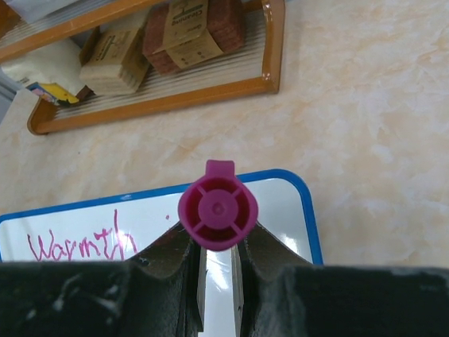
Where would you grab the whiteboard located at (110, 228), its left or right side, to pull it out toward the nearest side edge of the image? -> left
Suppose the whiteboard located at (110, 228) gets bumped rightward in the photo. Does that move it toward the centre? -> yes
